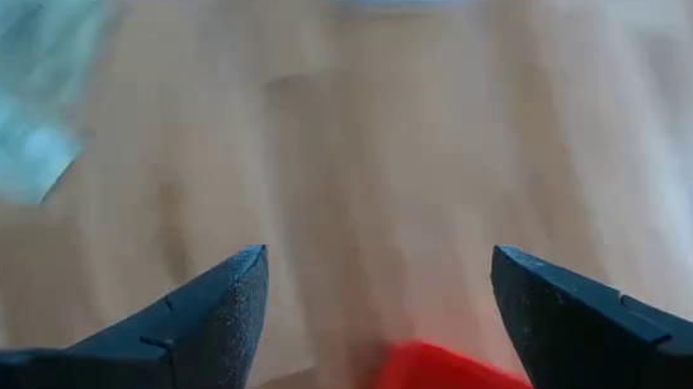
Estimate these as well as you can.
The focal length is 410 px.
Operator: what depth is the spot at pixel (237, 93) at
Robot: 20.8 cm.
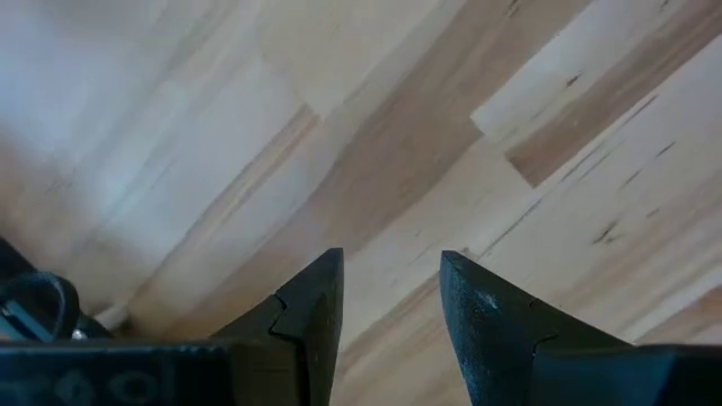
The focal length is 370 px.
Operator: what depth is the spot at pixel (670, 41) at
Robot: 14.8 cm.
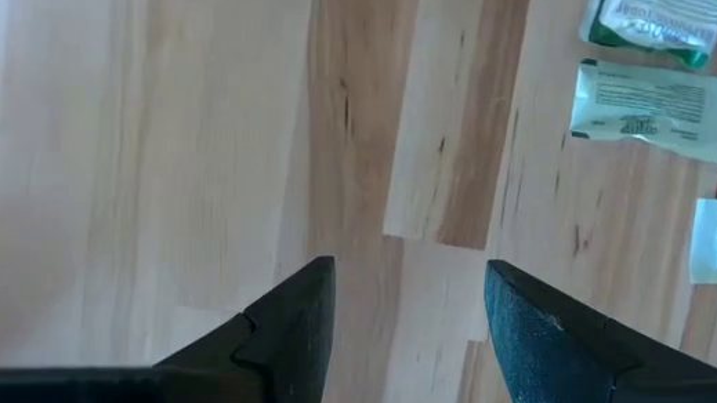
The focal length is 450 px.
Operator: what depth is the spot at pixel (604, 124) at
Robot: 17.8 cm.
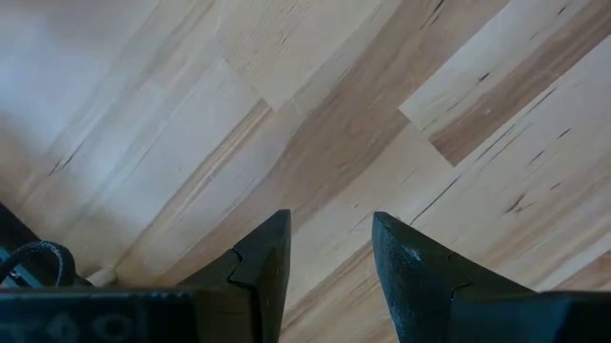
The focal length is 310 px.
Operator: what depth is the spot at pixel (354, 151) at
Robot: 17.0 cm.
